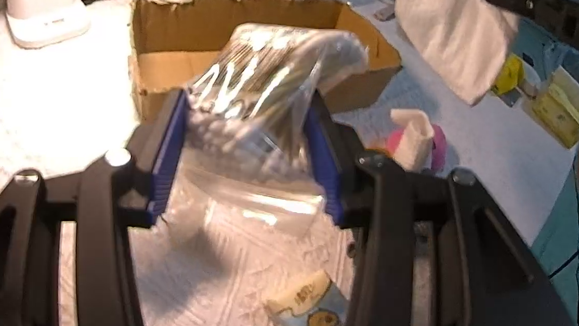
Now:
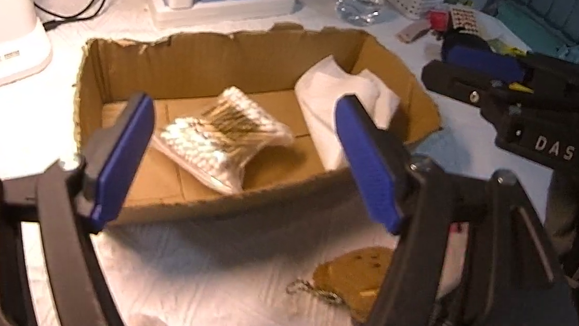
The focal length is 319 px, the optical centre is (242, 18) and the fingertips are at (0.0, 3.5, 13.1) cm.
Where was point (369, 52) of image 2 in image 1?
[345, 16]
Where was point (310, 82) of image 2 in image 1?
[298, 37]
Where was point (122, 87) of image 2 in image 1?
[155, 38]
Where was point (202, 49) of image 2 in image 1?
[217, 10]
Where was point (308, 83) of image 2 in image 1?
[297, 38]
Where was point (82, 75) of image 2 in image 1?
[132, 21]
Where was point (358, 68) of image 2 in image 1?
[337, 27]
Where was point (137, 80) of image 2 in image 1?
[167, 33]
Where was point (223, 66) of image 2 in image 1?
[232, 24]
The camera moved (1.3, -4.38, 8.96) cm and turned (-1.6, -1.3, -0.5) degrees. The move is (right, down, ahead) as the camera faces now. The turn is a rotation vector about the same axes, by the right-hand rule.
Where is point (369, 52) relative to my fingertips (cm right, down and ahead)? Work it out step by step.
In image 1: (345, 16)
Lens distortion: small
Corrected for the turn = (345, 16) rotated by (1.6, 1.3, 0.5) degrees = (353, 8)
Parallax in y = 8 − 52 = -44 px
Pixels from centre = 8 − 18 = -10 px
Depth = (focal length × move down − pixels from centre × move ahead) ÷ parallax = (319 × (-4.38) − (-10) × 8.96) ÷ (-44) = (-1397.22 − (-89.6)) ÷ (-44) = -1307.62 ÷ (-44) = 29.7 cm
Right of the camera ≈ 12.6 cm
Down from the camera ≈ 3.3 cm
From the fingertips = (right, down, depth) − fingertips = (12.6, 3.3, 29.7) − (0.0, 3.5, 13.1) = (12.6, -0.2, 16.6) cm
Is that point where the fingertips would close? no
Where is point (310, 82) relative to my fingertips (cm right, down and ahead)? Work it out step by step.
In image 1: (298, 37)
Lens distortion: small
Corrected for the turn = (298, 37) rotated by (1.6, 1.3, 0.5) degrees = (305, 29)
Parallax in y = 29 − 82 = -53 px
Pixels from centre = 29 − 18 = 11 px
Depth = (focal length × move down − pixels from centre × move ahead) ÷ parallax = (319 × (-4.38) − 11 × 8.96) ÷ (-53) = (-1397.22 − 98.56) ÷ (-53) = -1495.78 ÷ (-53) = 28.2 cm
Right of the camera ≈ 6.2 cm
Down from the camera ≈ 5.8 cm
From the fingertips = (right, down, depth) − fingertips = (6.2, 5.8, 28.2) − (0.0, 3.5, 13.1) = (6.2, 2.3, 15.1) cm
Is that point where the fingertips would close? no
